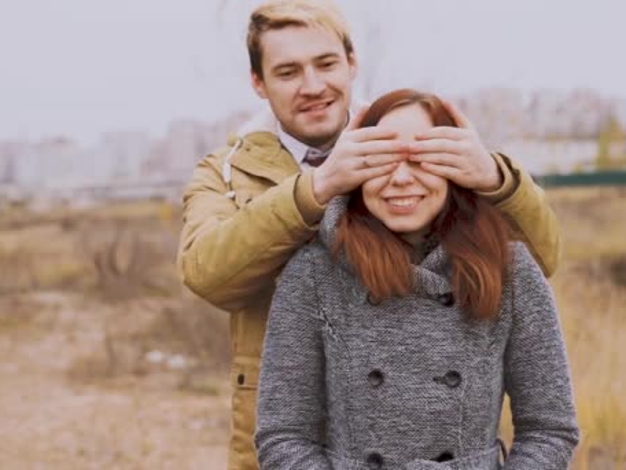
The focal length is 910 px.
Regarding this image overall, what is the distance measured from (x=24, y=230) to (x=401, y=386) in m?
24.3

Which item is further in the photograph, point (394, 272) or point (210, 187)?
point (210, 187)

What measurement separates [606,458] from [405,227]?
10.7ft

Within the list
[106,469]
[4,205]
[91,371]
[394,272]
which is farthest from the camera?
[4,205]

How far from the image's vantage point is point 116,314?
11194 mm

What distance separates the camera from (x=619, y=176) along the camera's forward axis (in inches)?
1448

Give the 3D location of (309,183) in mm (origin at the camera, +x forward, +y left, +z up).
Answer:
(1685, 6, 95)

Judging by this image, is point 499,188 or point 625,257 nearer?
point 499,188

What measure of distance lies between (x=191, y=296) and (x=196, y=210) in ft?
25.0

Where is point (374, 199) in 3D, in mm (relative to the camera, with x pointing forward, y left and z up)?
(1669, -112, 64)

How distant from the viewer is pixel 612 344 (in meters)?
5.52

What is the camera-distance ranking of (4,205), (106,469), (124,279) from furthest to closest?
1. (4,205)
2. (124,279)
3. (106,469)

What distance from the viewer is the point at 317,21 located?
1.95m

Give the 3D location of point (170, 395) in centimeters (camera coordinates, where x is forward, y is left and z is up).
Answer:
(751, 118, -132)

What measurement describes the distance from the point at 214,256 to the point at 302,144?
1.34ft

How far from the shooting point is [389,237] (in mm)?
1673

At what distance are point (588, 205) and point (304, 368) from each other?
84.7ft

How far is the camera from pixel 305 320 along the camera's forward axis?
169 cm

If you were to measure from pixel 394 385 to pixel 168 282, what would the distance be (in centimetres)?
1104

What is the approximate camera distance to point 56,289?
13.4 meters

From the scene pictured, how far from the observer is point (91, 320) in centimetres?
1096

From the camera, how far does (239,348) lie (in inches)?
79.8

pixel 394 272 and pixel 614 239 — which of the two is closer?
pixel 394 272
